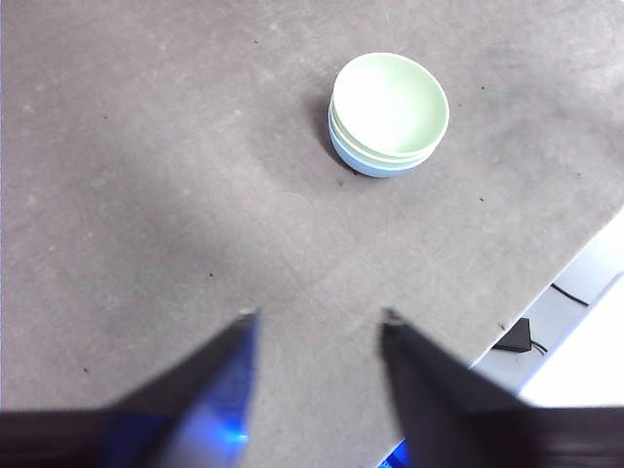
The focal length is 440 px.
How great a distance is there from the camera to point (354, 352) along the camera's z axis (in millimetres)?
471

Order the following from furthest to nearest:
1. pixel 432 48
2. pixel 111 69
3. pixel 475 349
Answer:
pixel 432 48 > pixel 111 69 > pixel 475 349

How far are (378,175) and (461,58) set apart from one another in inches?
10.90

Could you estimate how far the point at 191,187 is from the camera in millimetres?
522

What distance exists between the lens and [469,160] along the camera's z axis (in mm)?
597

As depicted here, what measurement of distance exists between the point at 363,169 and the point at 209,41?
28.9 cm

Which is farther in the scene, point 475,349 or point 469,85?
point 469,85

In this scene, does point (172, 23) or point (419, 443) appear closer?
point (419, 443)

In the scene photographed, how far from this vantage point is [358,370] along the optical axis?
463 millimetres

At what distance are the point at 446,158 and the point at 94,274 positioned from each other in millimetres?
449

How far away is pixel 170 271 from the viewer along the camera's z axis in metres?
0.479

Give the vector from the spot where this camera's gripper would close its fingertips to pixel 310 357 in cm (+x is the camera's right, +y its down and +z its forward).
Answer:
(-0.9, 10.1, 32.9)

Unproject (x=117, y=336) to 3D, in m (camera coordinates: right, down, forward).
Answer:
(-0.202, 0.103, 0.446)

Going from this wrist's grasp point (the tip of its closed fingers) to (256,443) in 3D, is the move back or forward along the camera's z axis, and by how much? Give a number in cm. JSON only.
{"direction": "forward", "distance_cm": 29.1}

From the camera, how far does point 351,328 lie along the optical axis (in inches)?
18.93

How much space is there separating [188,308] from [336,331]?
0.521ft

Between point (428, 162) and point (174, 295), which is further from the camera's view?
point (428, 162)

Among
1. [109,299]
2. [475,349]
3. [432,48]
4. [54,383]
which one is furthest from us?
[432,48]

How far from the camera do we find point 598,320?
0.535 meters

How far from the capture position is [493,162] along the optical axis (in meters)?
0.602

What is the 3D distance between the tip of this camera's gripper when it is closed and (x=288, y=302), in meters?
0.354

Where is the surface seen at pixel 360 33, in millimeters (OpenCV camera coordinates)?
(62, -302, 667)

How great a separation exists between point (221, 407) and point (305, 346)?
0.376 m

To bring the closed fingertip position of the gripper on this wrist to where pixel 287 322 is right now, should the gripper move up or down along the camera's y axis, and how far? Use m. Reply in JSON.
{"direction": "down", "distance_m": 0.067}

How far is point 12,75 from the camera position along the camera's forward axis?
0.549m

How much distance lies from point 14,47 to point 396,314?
1.918 ft

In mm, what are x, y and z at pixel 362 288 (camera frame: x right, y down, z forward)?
(49, 61, 501)
